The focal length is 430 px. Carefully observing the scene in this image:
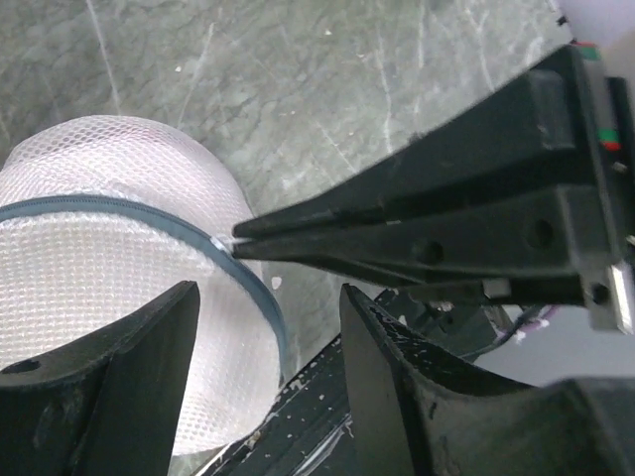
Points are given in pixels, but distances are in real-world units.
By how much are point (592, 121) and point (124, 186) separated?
16.3 centimetres

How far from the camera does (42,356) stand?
0.080 meters

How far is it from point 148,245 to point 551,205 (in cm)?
13.5

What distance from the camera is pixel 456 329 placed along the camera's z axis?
0.424m

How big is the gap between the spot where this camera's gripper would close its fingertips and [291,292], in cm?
21.0

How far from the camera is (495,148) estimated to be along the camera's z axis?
0.122m

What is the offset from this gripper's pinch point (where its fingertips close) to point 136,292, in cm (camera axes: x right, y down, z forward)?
(-5.9, 0.4, 2.5)

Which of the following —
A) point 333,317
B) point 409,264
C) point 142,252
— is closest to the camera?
point 409,264

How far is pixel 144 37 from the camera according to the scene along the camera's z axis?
1.003ft

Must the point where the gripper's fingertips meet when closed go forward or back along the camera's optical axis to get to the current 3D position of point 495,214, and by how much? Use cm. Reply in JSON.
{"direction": "back", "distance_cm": 2.5}

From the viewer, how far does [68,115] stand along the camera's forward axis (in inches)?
11.19

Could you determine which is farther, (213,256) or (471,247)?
(213,256)

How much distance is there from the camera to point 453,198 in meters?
0.138

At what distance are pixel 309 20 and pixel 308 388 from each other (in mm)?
312

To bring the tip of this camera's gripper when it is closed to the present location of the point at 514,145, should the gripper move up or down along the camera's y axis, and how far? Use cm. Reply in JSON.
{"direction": "up", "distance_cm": 4.3}

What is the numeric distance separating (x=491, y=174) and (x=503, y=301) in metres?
0.060

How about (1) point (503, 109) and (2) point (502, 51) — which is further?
(2) point (502, 51)

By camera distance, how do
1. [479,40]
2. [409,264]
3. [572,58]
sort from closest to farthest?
[572,58], [409,264], [479,40]

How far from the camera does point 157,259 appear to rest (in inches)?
6.52

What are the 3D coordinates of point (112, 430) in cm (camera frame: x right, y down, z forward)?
(-3.7, 3.5, 7.4)

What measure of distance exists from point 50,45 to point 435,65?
1.075 feet

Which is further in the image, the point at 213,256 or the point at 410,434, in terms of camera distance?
the point at 213,256

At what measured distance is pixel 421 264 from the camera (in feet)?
0.457

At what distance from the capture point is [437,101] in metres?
0.419

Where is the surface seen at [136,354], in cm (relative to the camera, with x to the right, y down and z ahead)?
(-3.8, 2.4, 8.6)

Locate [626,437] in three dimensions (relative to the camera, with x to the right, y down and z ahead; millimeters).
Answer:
(23, 15, 33)

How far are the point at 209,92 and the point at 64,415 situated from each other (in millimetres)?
306
